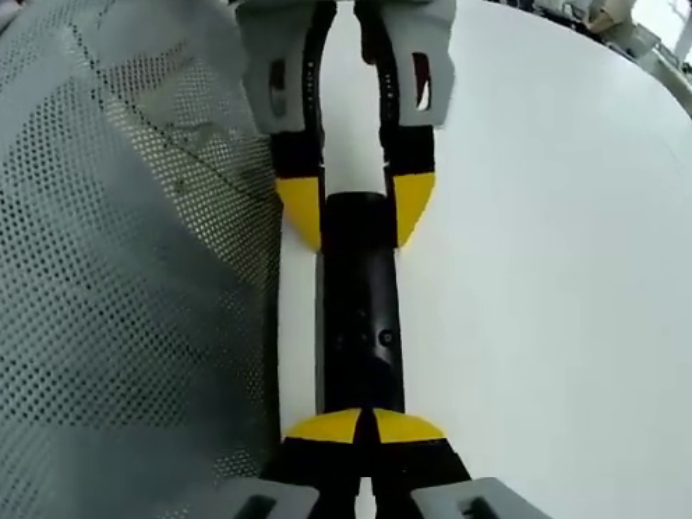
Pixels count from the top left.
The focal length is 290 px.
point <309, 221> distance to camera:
15.2 centimetres
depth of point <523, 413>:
12.4 centimetres
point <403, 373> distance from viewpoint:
14.0 centimetres
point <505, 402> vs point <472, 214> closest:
point <505, 402>
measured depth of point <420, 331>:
14.8 centimetres
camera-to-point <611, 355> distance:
12.9 centimetres
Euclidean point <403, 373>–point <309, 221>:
9.2 centimetres
